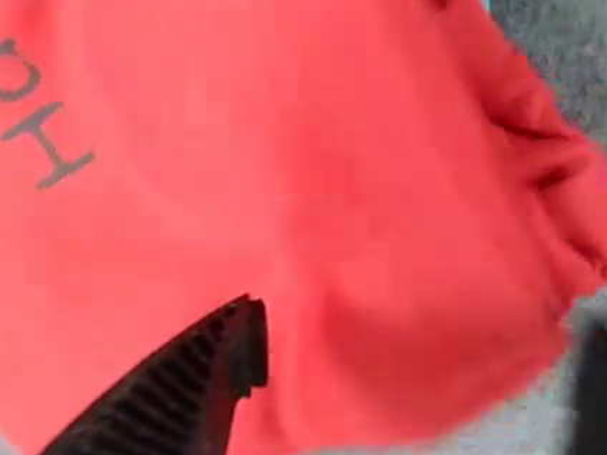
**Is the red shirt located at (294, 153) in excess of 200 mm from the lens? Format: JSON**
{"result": false}

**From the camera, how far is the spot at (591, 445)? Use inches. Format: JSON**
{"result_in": 3.5}

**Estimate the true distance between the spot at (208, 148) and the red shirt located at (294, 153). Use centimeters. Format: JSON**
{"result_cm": 2.0}

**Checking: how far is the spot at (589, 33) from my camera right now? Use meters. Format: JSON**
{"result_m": 0.167}

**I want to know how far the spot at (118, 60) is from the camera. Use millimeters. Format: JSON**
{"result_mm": 141}

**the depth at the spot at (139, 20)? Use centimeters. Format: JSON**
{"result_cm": 13.6}

